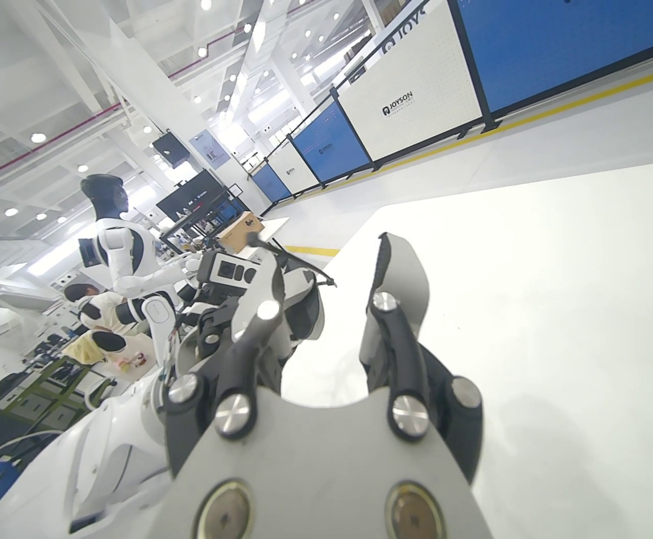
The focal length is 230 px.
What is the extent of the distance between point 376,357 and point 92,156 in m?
6.37

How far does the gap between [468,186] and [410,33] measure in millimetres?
1405

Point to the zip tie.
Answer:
(307, 266)

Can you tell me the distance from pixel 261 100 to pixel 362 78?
12.816 ft

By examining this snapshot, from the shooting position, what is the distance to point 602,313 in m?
0.22

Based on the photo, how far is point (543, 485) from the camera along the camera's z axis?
0.564ft

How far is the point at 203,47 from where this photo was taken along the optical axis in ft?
13.15

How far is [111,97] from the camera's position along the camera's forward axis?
3680 millimetres

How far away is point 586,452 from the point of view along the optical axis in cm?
17.1

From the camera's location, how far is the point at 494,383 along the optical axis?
23.4cm

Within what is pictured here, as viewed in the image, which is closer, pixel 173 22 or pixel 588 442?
pixel 588 442

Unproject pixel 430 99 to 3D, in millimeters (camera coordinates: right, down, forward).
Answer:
(838, -1463, 2177)

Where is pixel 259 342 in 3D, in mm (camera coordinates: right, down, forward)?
(-29, 31, 79)

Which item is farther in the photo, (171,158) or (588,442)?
(171,158)

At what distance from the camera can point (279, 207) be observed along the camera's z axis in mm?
5196

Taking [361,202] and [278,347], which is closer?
[278,347]

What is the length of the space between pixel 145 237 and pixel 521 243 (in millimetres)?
1390

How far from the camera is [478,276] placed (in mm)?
330
